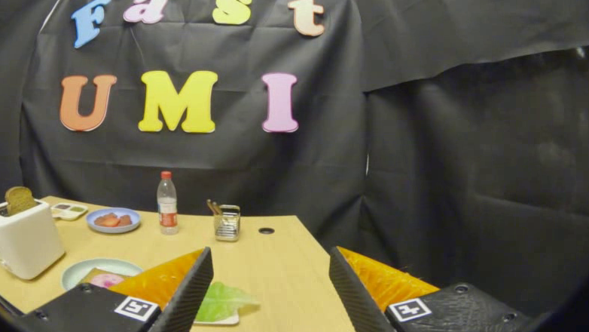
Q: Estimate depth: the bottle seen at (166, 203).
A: 67.4 centimetres
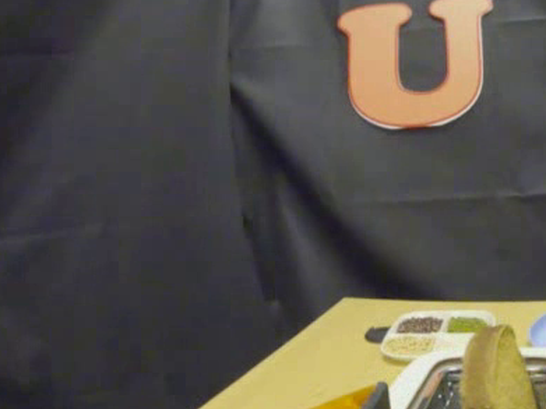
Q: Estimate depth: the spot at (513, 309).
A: 64.4 centimetres
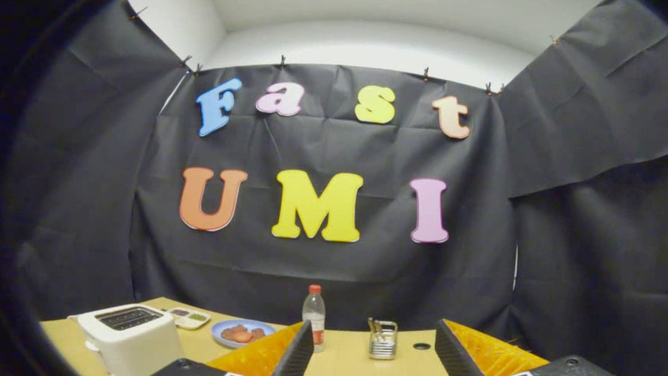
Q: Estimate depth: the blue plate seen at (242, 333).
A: 58.2 centimetres
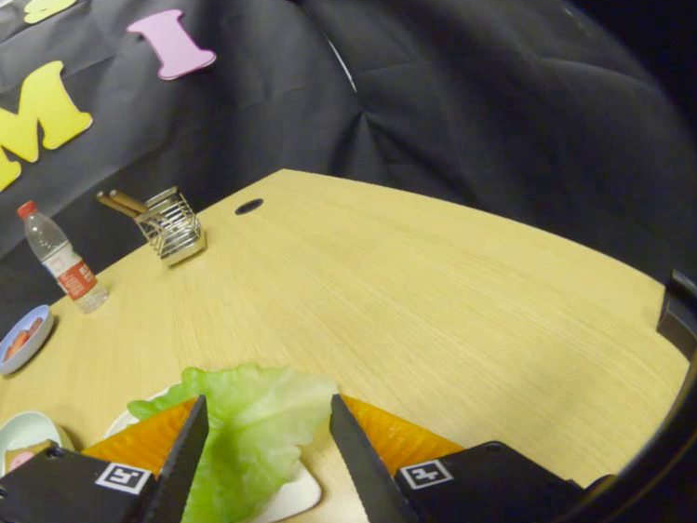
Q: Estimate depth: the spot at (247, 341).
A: 22.8 centimetres
